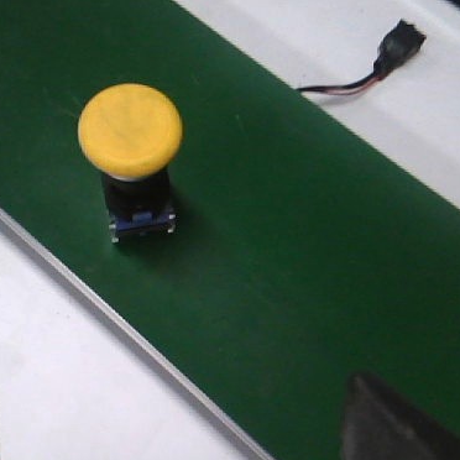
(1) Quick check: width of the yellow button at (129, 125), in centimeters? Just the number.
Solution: 3.6
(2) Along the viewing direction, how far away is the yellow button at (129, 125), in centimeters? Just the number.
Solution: 21.3
